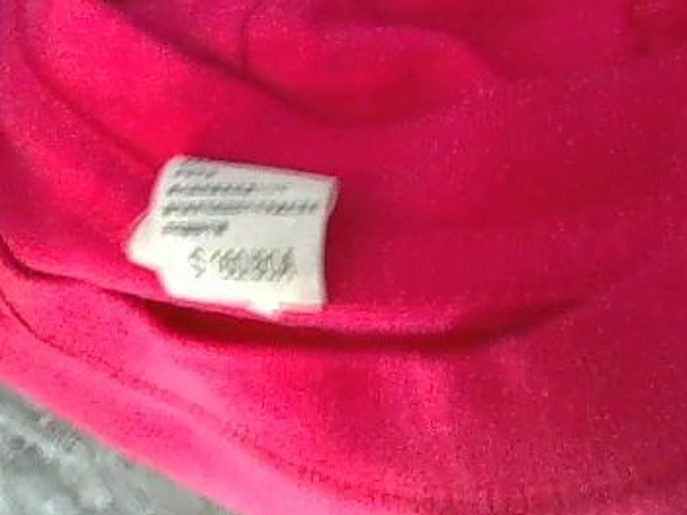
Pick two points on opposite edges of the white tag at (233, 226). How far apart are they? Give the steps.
True size ~ 1.9 cm
Opposite edges: (222, 303), (242, 166)
Size in the image = sqrt((242 - 222)**2 + (303 - 166)**2) = 138 px
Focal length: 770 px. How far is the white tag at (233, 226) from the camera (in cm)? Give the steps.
Distance = focal length * true size / size in the image = 770 * 1.9 / 138 = 10.6 cm
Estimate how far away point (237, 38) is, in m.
0.113
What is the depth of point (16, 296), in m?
0.127
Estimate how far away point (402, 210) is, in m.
0.104
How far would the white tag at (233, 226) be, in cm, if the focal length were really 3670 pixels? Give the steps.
Distance = focal length * true size / size in the image = 3670 * 1.9 / 138 = 50.5 cm
